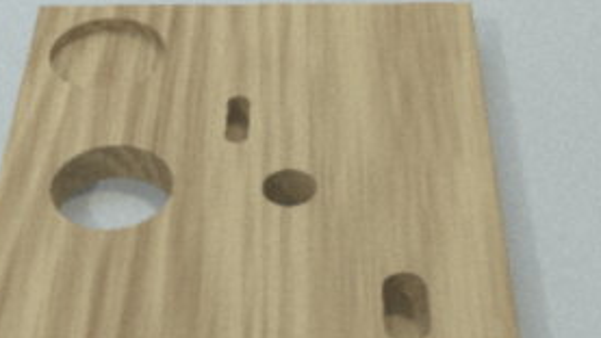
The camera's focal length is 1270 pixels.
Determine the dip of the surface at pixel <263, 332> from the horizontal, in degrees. 0 deg
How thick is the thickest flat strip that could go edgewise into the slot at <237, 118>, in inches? 0.2 inches
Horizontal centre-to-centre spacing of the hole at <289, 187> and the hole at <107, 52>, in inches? 2.9 inches
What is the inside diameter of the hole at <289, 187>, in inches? 0.5 inches
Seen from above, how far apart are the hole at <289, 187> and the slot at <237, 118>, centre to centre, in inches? 1.1 inches
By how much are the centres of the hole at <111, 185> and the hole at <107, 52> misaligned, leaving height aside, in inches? 2.1 inches
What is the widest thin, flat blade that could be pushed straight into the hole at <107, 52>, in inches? 1.2 inches
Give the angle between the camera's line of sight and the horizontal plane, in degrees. 42 deg
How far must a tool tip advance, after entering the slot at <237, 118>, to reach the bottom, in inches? 0.3 inches
